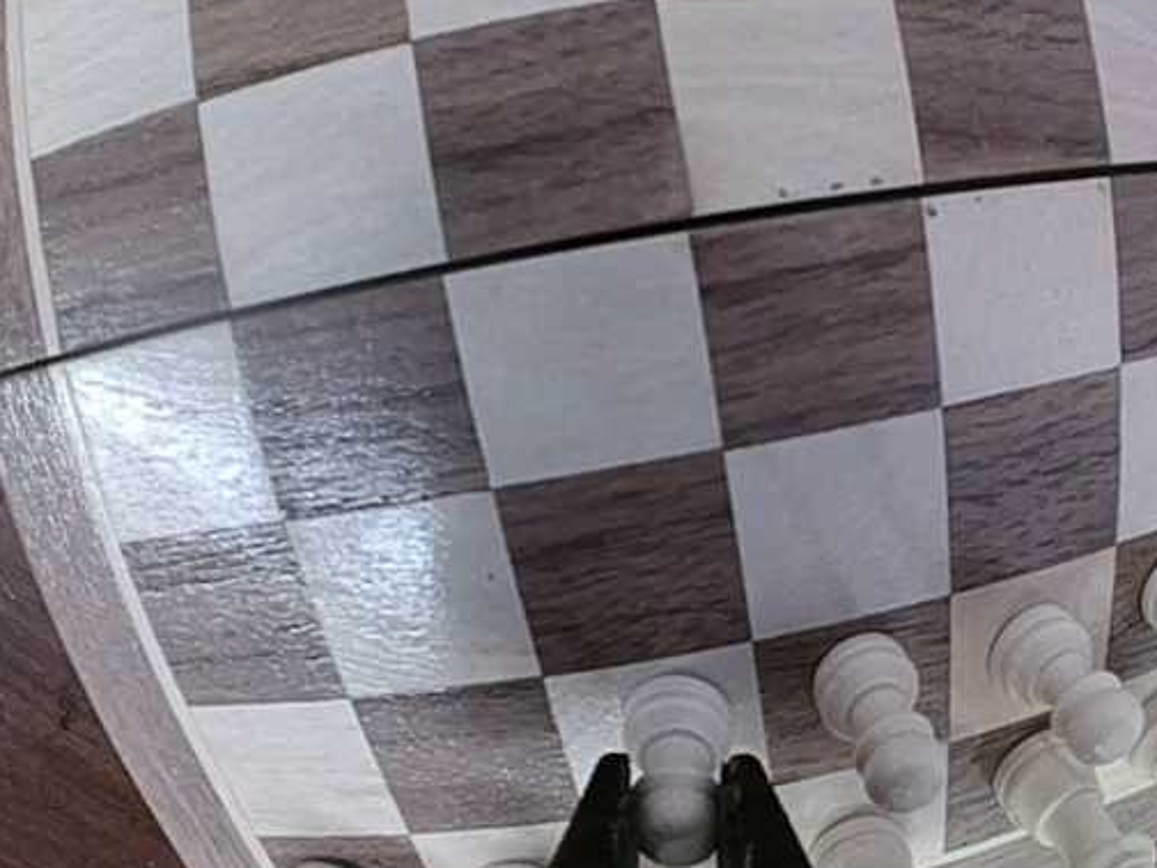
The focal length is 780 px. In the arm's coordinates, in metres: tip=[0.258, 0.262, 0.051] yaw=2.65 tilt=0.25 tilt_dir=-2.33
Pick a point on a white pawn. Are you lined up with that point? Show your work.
White pawn: pixel (866, 680)
Where the gripper would land: (678, 792)
Gap right in the picture ≈ 0.027 m
Gap up in the picture ≈ 0.009 m
Picture right, in the arm's axes = (cos(yaw), sin(yaw)) = (cos(2.65), sin(2.65)) = (-0.882, 0.472)
Picture up, in the arm's axes = (-sin(yaw), cos(yaw)) = (-0.472, -0.882)
Move = gap right × picture right + gap up × picture up = 0.027 × (-0.882, 0.472) + 0.009 × (-0.472, -0.882) = (-0.028, 0.005) m
New position = tip + move = (0.258, 0.262) + (-0.028, 0.005) = (0.230, 0.267) m
Length of the move = √((-0.028)² + 0.005²) = 0.028 m
Lined up (within 0.02 m)? 0.028 ≥ 0.02, so no
